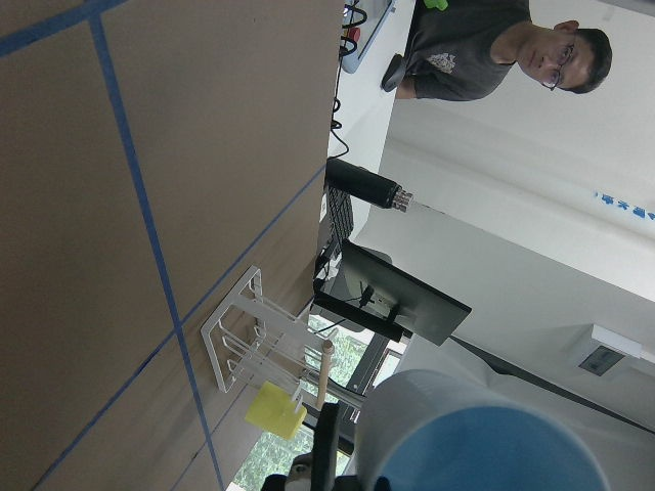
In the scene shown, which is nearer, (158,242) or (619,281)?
(158,242)

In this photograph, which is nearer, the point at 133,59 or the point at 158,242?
the point at 133,59

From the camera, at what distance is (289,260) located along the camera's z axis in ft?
2.92

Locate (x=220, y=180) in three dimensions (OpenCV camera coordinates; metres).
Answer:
(-0.123, -0.078, 0.546)

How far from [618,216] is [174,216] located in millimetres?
2481

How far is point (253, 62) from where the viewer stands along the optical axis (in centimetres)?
50.4

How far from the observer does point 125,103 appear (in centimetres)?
36.9

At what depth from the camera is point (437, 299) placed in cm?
103.1

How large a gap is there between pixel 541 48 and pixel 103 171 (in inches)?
54.75

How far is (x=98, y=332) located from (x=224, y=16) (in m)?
0.32

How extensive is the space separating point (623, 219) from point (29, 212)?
2.65m

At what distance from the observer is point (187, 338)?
0.64 metres

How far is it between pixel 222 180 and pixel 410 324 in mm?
913

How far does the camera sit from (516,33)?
146.1cm

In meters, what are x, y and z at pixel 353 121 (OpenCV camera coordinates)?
(0.065, -0.325, 1.217)

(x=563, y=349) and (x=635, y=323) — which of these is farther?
(x=563, y=349)

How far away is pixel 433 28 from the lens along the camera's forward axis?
1517 mm

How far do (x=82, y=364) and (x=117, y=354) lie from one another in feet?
0.16

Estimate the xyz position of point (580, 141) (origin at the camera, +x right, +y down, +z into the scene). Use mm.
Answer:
(1357, -574, 2552)

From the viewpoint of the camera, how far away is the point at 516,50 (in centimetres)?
147.8

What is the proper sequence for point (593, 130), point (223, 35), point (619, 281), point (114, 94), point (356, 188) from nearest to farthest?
1. point (114, 94)
2. point (223, 35)
3. point (356, 188)
4. point (619, 281)
5. point (593, 130)

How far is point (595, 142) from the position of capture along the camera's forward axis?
251.0cm

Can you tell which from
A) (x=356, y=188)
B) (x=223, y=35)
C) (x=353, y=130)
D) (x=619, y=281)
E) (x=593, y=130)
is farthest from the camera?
(x=593, y=130)
